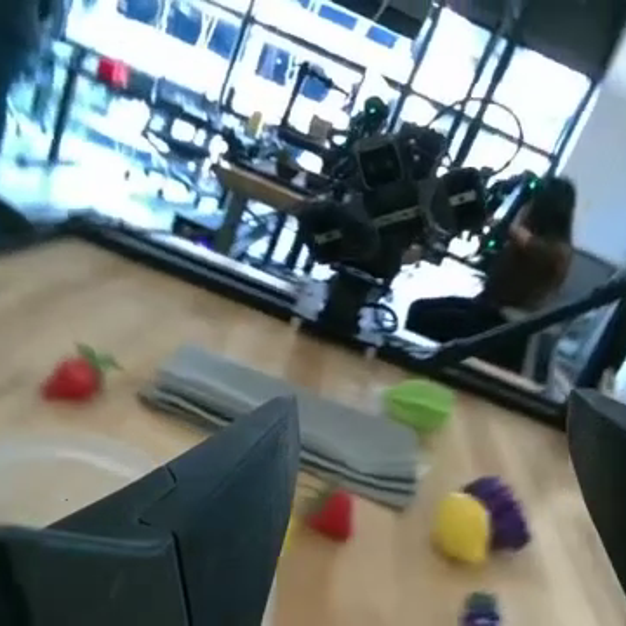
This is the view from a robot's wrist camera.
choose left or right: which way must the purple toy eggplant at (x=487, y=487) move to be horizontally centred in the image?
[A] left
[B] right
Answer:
[A]
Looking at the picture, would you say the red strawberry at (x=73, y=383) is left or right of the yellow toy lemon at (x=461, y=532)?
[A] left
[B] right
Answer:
[A]
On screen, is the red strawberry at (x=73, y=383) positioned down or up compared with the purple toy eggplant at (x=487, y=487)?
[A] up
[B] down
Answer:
[A]
